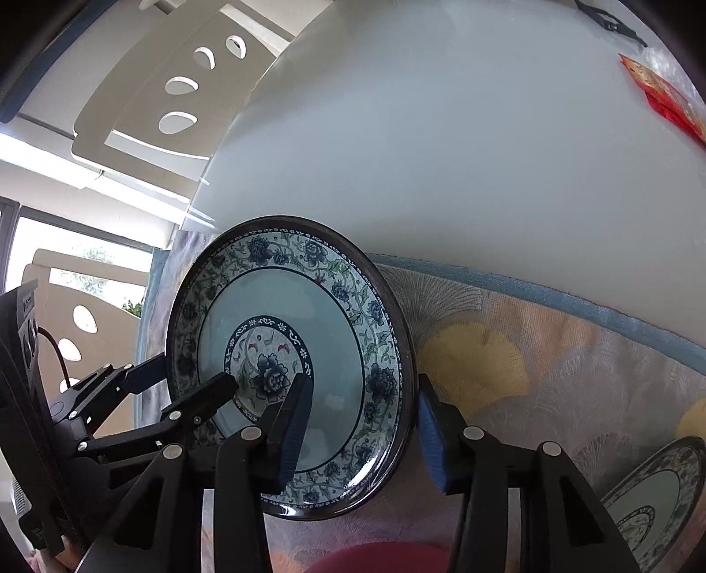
Give the 3D distance separating the surface at x=407, y=270 and the surface at x=346, y=132.
4.6 inches.
Which one is less deep in the scene, the surface at x=525, y=278 or the surface at x=178, y=366?
The surface at x=525, y=278.
Calculate the distance from the surface at x=178, y=366 to the surface at x=509, y=298.
8.1 inches.
How much distance separates the camera from the surface at x=129, y=387?
5.4 inches.
Find the distance between the surface at x=407, y=270 and the camera.
4.9 inches.
Which one is more in the foreground, the surface at x=509, y=298 or the surface at x=135, y=384?
The surface at x=509, y=298.
